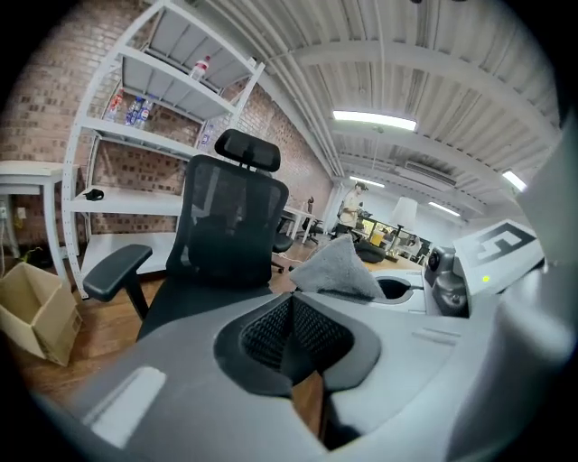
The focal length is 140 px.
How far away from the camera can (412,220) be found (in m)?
0.640

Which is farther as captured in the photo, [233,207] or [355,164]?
[355,164]

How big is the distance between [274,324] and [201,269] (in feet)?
1.916

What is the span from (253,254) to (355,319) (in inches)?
23.95

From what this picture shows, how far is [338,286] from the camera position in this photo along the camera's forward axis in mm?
121

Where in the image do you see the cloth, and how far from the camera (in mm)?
(340, 268), 121 mm

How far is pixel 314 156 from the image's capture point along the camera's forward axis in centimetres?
356.9

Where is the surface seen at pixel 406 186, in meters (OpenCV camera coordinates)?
(3.978, -1.418, 3.685)

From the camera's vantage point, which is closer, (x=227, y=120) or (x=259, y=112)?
(x=227, y=120)

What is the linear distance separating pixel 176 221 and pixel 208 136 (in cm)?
103.4

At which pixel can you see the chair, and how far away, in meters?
(226, 239), 0.572 meters

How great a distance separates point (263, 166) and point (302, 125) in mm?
2622

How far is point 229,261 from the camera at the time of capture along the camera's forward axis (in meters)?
0.577

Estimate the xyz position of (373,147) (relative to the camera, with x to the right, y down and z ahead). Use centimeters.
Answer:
(221.2, -213.0, 296.2)

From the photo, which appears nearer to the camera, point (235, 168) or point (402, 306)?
point (402, 306)

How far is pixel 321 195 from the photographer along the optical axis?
200.56 inches

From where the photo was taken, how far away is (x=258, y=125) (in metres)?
1.741

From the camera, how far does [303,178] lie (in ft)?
11.481

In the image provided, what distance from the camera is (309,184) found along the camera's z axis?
393.2 centimetres
